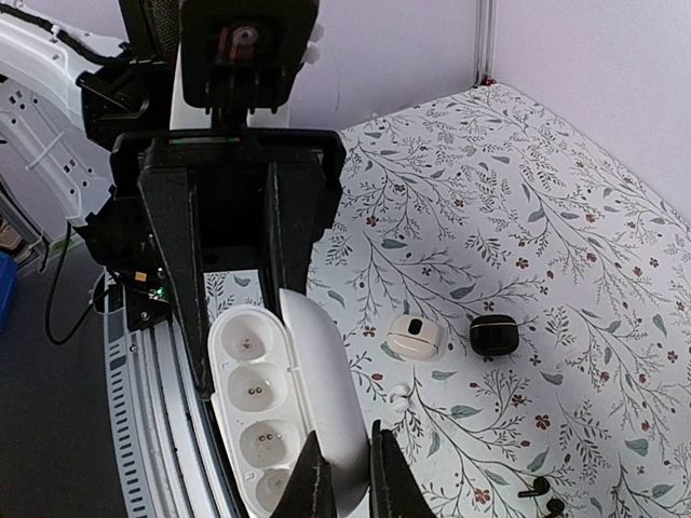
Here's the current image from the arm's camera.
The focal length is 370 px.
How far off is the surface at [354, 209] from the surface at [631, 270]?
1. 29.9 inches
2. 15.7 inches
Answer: 2. 15.7 inches
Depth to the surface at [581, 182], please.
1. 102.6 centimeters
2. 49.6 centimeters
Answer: 2. 49.6 centimeters
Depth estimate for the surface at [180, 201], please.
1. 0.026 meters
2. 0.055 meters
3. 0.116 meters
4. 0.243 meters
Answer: 3. 0.116 meters
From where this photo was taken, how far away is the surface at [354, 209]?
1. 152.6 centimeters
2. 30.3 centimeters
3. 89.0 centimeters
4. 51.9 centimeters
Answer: 4. 51.9 centimeters
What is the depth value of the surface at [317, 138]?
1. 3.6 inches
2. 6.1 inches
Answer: 2. 6.1 inches
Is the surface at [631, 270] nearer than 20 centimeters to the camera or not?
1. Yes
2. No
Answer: 2. No
